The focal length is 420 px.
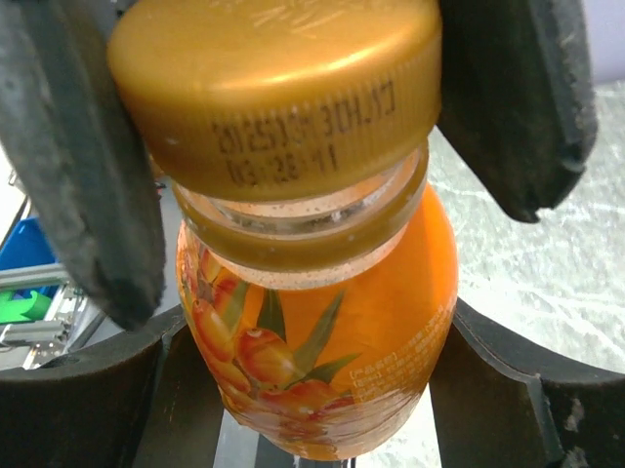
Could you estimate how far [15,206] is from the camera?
99.16 inches

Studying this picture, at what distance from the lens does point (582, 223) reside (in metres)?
0.514

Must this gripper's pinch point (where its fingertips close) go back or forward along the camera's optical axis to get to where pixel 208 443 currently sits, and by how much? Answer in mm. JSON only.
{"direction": "back", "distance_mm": 35}

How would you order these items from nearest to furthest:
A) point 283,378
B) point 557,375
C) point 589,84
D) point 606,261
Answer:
point 589,84 → point 557,375 → point 283,378 → point 606,261

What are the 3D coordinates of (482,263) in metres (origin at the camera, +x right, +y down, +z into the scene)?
(0.223, 0.039, 0.537)

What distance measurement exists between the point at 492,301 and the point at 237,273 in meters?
0.497

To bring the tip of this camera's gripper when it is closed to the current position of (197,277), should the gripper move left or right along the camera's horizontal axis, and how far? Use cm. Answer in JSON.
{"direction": "left", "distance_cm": 2.9}

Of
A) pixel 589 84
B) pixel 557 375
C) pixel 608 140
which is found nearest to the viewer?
pixel 589 84

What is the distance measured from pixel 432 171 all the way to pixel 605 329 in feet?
1.069

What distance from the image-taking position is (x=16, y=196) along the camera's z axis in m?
2.546

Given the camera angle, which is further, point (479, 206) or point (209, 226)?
point (479, 206)

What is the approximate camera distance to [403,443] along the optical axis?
45.7 centimetres

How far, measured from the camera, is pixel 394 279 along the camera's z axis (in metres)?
0.078

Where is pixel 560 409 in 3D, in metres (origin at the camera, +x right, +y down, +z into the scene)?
(0.030, 0.021, 0.048)

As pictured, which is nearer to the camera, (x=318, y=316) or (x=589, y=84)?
(x=589, y=84)

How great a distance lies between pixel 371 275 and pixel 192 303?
0.037 m

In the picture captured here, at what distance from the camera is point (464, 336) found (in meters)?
0.090

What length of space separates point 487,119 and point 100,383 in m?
0.067

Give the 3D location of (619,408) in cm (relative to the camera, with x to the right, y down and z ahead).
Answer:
(3.3, 1.9, 4.2)

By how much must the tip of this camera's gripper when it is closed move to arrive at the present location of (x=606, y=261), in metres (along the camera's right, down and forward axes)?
(0.346, 0.015, 0.328)

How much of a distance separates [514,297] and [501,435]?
0.483 metres

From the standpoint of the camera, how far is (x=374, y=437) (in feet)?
0.372

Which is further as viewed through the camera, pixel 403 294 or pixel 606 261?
pixel 606 261

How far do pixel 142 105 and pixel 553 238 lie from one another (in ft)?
1.884

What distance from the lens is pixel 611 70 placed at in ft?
2.050

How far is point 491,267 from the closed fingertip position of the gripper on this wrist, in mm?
442

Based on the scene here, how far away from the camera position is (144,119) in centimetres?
4.8
